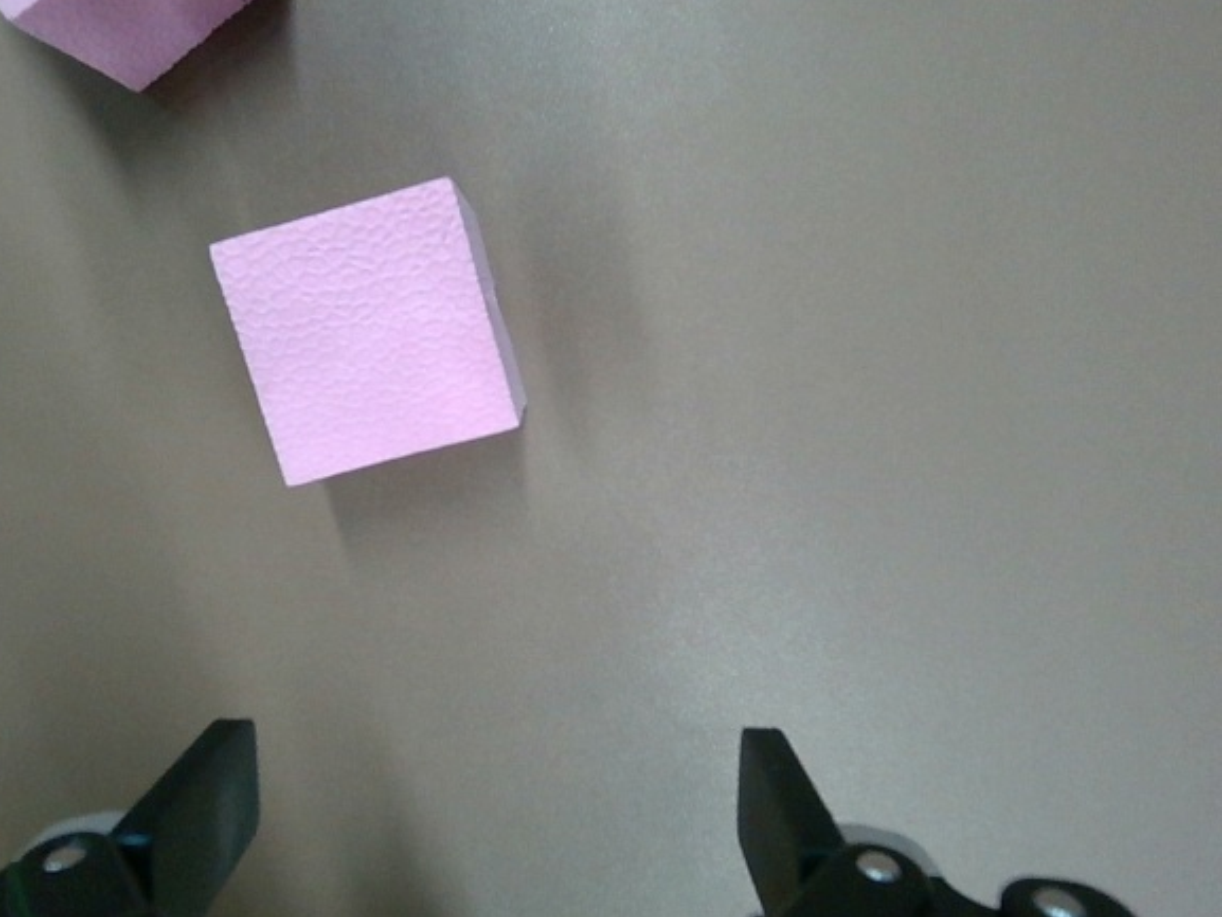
Quick check: width of the pink block seen at (363, 303) in m? Round it. Number only.
Answer:
0.06
